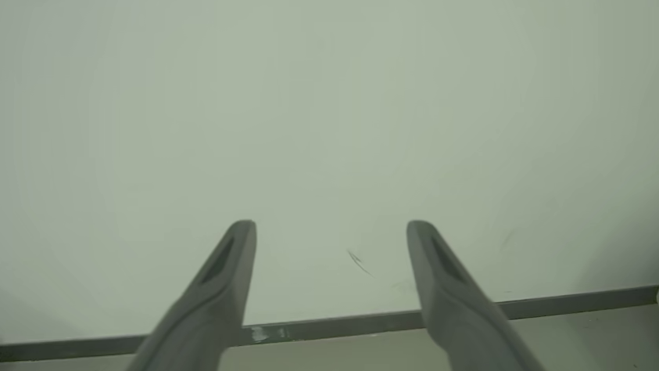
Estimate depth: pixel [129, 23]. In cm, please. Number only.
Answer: 46.5
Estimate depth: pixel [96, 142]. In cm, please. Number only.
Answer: 53.9
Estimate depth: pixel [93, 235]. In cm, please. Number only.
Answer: 61.3
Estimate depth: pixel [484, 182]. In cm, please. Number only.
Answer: 57.3
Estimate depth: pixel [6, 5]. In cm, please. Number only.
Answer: 45.3
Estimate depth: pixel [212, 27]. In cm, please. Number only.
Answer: 46.8
